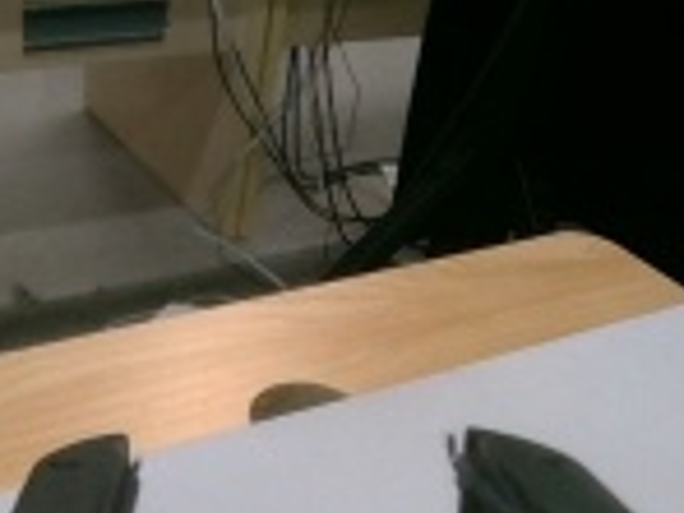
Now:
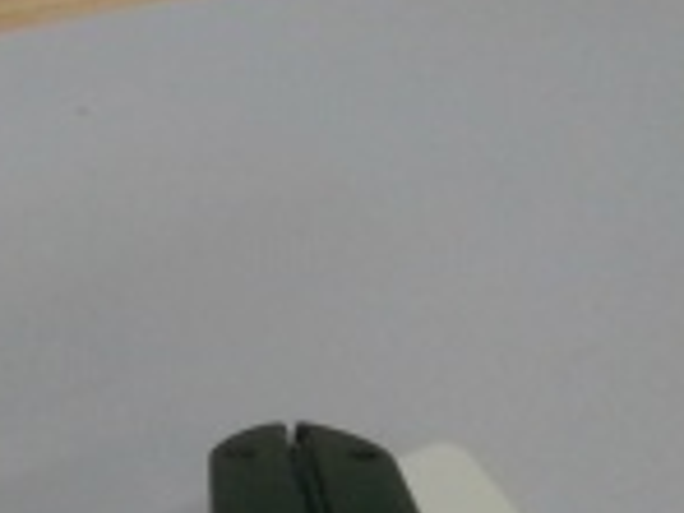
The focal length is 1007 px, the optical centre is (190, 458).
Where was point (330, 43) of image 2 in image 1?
[248, 486]
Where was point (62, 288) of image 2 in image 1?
out of view
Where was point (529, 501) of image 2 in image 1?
out of view
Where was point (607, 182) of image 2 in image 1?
out of view
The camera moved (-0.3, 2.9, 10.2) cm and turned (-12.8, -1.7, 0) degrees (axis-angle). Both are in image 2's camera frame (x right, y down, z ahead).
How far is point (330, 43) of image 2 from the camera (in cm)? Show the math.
Same point in image 1: (248, 486)
Lens distortion: small
Corrected for the turn = (248, 486) rotated by (12.8, 1.7, 0) degrees = (280, 258)
Shift in y = 258 - 43 = 215 px
Pixels from centre = 258 - 458 = -200 px
Depth = (focal length · move down - pixels from centre · move ahead) / shift = (1007 · 2.9 - (-200) · 10.2) / 215 = (2920.3 - (-2040)) / 215 = 4960.3 / 215 = 23.1 cm
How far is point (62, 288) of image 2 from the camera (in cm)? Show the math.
Same point in image 1: out of view, so can't triangulate
Estimated depth ≈ 17.7 cm
